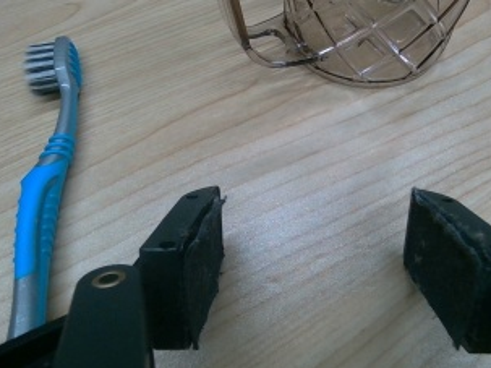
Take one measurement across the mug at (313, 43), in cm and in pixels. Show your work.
Real size ≈ 8.2 cm
Edges: (240, 43), (448, 43)
Size in the image = 448 − 240 = 208 px
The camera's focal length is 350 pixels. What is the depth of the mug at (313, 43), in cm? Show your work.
Depth = focal length × real size ÷ size in the image = 350 × 8.2 ÷ 208 = 13.8 cm
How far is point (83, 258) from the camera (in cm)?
10.7
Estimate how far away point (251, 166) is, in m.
0.125
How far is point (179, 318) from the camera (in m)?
0.067
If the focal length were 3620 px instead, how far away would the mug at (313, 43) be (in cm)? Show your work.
Depth = focal length × real size ÷ size in the image = 3620 × 8.2 ÷ 208 = 142.7 cm
